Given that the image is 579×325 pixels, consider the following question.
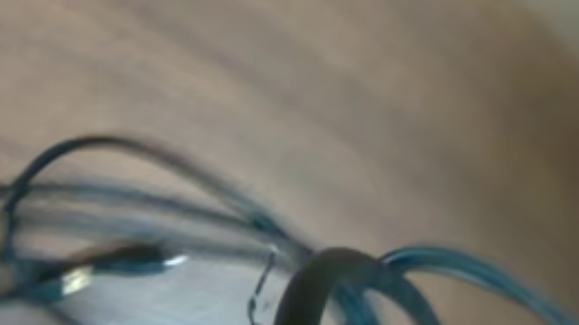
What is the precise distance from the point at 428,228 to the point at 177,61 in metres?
0.28

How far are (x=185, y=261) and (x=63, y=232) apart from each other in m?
0.08

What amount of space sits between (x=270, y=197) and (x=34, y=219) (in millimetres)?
166

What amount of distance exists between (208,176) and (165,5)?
109 millimetres

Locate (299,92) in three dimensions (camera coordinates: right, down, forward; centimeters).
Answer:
(0.7, -5.1, 51.6)

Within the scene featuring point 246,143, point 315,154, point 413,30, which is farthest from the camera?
point 413,30

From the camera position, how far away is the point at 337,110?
54.2 cm

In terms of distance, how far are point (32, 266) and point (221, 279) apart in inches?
4.97

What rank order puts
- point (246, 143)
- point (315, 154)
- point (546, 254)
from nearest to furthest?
point (246, 143), point (315, 154), point (546, 254)

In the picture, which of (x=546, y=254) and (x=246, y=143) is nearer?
(x=246, y=143)

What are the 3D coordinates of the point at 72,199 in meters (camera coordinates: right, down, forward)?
(-0.118, 0.019, 0.394)

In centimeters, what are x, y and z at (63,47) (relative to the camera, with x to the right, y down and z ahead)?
(-12.4, -6.3, 39.1)

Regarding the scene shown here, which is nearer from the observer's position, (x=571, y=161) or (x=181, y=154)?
(x=181, y=154)

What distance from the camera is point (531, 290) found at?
734 mm

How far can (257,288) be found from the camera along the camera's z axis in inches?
19.03

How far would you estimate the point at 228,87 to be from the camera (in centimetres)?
47.0

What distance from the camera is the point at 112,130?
1.349 feet

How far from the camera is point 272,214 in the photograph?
1.621ft

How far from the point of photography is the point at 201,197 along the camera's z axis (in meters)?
0.45

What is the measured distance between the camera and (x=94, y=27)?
40.4 centimetres

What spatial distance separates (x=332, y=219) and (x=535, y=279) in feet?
1.00

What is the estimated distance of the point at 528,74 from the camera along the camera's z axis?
74.8cm
